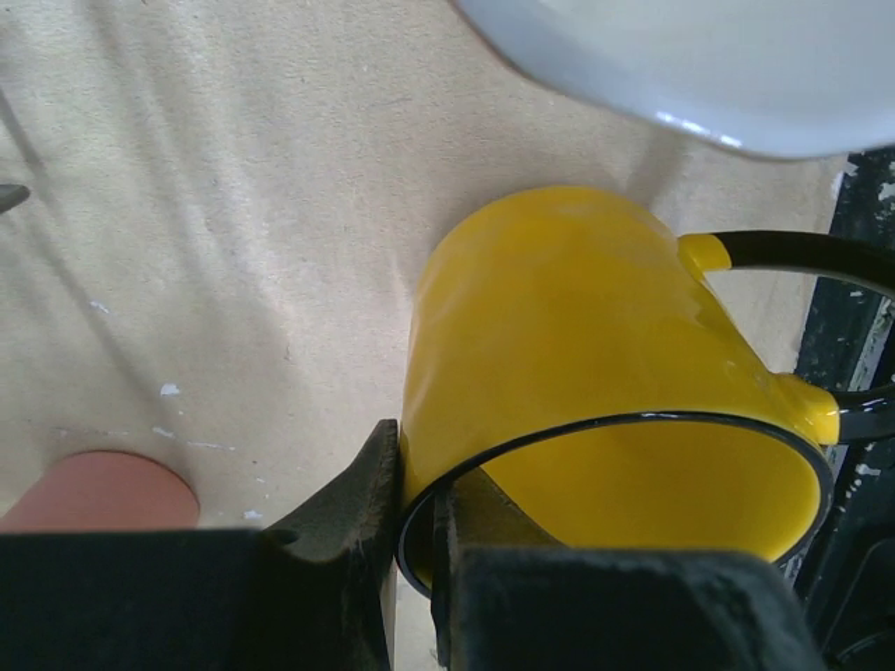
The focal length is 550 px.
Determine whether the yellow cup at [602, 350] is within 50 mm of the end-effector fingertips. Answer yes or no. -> No
